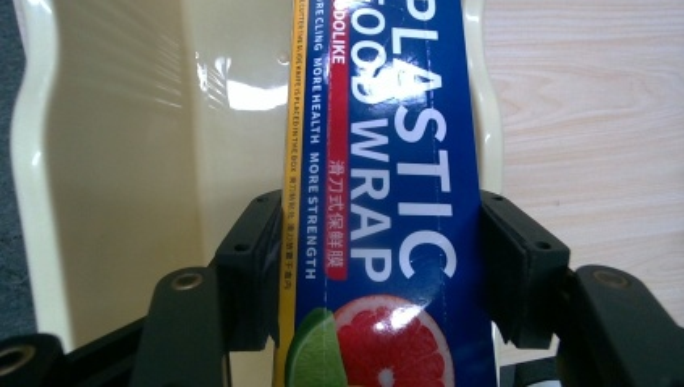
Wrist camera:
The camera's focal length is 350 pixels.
Along the camera's viewing axis, the box near (388, 161) is 3.7 in out.
Of the pair the spot at pixel (345, 289) and the spot at pixel (561, 195), the one farther out is the spot at pixel (561, 195).
Of the spot at pixel (162, 289) and the spot at pixel (426, 230), the camera is farther from the spot at pixel (426, 230).
The distance between the lens and the spot at pixel (578, 128) is 12.1 in.
